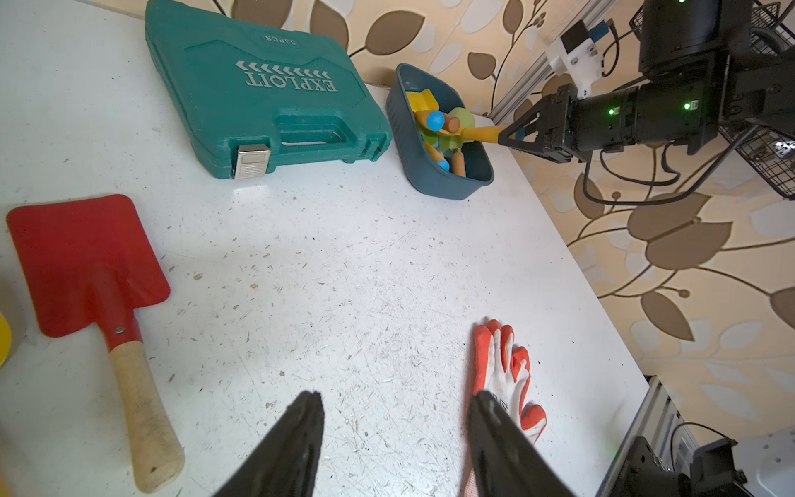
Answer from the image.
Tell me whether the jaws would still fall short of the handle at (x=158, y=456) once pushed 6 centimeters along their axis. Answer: no
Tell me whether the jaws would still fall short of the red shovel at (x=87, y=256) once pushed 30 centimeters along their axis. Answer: no
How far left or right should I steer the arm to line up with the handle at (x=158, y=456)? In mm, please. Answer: left: 136
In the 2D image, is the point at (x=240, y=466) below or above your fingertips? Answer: below
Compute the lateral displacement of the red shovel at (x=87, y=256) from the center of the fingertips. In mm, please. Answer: left: 232
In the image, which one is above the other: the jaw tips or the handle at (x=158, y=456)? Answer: the jaw tips
